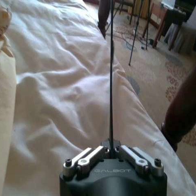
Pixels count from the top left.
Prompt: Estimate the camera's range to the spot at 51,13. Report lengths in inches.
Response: 25.6

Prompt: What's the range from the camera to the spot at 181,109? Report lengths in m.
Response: 0.487

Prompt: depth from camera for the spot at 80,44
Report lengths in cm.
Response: 51.6

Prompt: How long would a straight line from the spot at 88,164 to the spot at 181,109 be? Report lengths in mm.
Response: 485

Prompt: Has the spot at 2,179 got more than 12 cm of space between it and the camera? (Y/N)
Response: Y

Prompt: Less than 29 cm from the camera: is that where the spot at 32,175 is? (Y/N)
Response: Y

